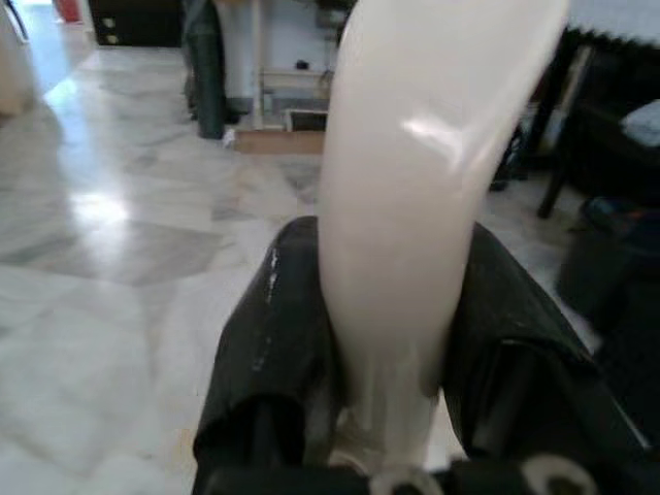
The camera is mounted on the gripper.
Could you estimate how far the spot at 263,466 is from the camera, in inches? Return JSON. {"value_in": 3.2}
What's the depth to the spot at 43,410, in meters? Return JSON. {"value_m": 0.851}
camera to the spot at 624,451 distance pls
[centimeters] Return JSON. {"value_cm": 7.4}
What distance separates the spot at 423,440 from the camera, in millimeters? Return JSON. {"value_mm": 79}
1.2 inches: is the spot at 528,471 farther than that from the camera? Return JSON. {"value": true}
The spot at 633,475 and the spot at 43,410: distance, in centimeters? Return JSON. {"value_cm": 105.4}
